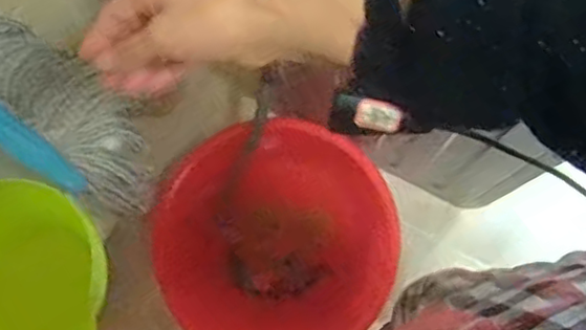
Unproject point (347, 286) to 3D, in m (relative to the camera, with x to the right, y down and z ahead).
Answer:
(0.113, 0.250, 1.433)

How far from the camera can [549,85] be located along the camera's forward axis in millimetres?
373

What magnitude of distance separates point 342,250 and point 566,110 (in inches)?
42.50

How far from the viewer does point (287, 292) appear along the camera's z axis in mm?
1458

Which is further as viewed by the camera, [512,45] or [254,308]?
[254,308]

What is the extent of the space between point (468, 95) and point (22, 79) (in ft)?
2.832

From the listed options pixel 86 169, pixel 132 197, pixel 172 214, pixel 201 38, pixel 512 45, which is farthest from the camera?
pixel 172 214

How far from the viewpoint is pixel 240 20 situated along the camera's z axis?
1.346 ft

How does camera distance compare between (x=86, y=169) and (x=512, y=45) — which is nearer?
(x=512, y=45)

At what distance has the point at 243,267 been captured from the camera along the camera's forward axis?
1.453 metres

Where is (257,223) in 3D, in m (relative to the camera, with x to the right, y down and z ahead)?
(-0.075, 0.123, 1.454)

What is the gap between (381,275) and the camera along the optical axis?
55.85 inches

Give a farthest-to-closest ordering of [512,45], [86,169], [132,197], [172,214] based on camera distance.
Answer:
[172,214] > [132,197] > [86,169] > [512,45]

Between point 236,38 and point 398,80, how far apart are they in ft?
0.342

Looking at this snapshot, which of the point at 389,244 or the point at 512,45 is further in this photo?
the point at 389,244

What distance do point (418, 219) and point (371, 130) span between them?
1.145 meters

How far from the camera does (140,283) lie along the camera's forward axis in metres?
1.334

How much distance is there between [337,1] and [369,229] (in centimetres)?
104.5

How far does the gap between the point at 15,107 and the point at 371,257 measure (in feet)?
2.463

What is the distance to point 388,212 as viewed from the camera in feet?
4.575

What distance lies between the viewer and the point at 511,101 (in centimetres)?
39.4

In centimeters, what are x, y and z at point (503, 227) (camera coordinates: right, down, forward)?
(43.1, 12.7, 140.2)

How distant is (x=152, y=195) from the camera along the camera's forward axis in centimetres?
135.8
